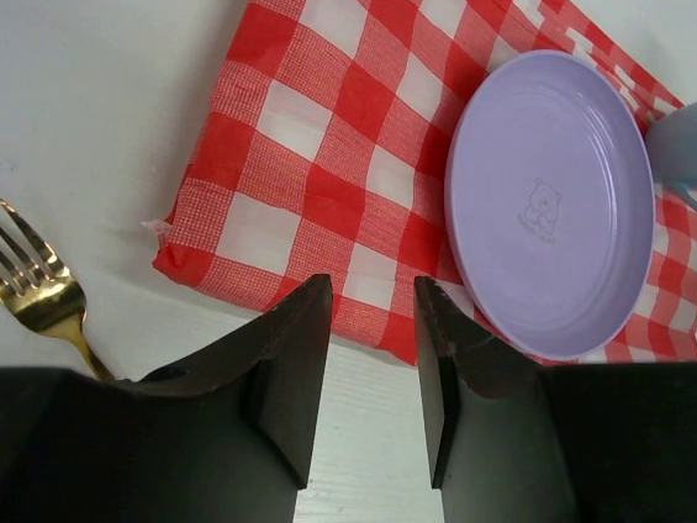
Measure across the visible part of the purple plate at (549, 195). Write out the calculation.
True span ≈ 19.2 cm
Opposite edges: (550, 51), (550, 357)
Span in pixels = 357 - 51 = 306 px
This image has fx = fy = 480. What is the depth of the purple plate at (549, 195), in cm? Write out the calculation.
Depth = focal length × true span / span in pixels = 480 × 19.2 / 306 = 30.1 cm
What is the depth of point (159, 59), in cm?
21.2
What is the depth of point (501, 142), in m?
0.306
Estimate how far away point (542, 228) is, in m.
0.327
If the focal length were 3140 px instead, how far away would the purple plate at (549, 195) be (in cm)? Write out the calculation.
Depth = focal length × true span / span in pixels = 3140 × 19.2 / 306 = 197.0 cm
